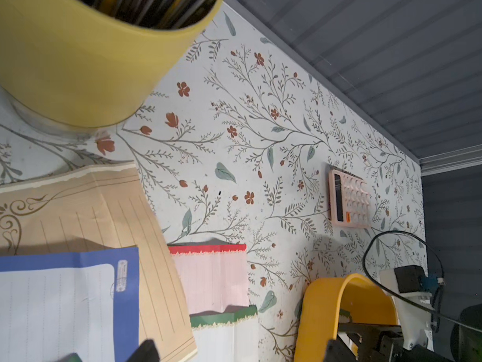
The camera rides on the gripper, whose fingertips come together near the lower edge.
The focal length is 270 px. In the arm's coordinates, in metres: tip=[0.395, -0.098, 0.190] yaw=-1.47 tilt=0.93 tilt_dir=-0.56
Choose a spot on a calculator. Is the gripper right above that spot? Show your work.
Calculator: pixel (348, 193)
Where the gripper would land: (116, 305)
Gap right in the picture ≈ 0.361 m
Gap up in the picture ≈ 0.140 m
Picture right, in the arm's axes = (cos(yaw), sin(yaw)) = (cos(-1.47), sin(-1.47)) = (0.101, -0.995)
Picture up, in the arm's axes = (-sin(yaw), cos(yaw)) = (0.995, 0.101)
Move = gap right × picture right + gap up × picture up = 0.361 × (0.101, -0.995) + 0.140 × (0.995, 0.101) = (0.176, -0.345) m
Target = tip + move = (0.395, -0.098) + (0.176, -0.345) = (0.571, -0.443) m
Length of the move = √(0.176² + (-0.345)²) = 0.387 m
Lined up (within 0.02 m)? 0.387 ≥ 0.02, so no
